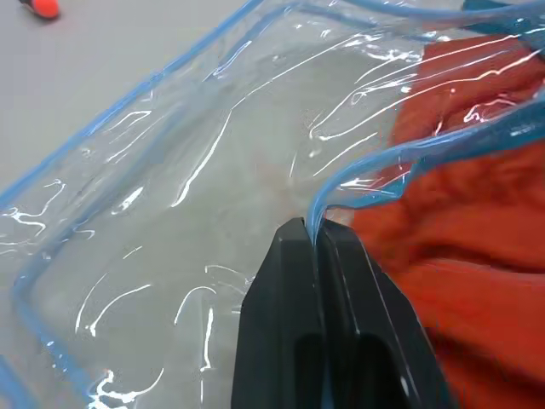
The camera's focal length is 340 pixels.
Input: Of the spot at 406,319 and the spot at 318,245, which is a longer way from the camera?
A: the spot at 318,245
B: the spot at 406,319
Output: A
Input: Between the spot at 245,346 and the spot at 289,234, what's the distance?
Output: 2.8 centimetres
Input: How much distance separates the camera from the spot at 289,234?
A: 16.9 centimetres
B: 7.9 centimetres
C: 24.7 centimetres
D: 11.6 centimetres
Output: B
Input: How far is the spot at 245,346 from me, looking through this camera?
A: 12.4 centimetres
B: 6.0 centimetres
Output: B
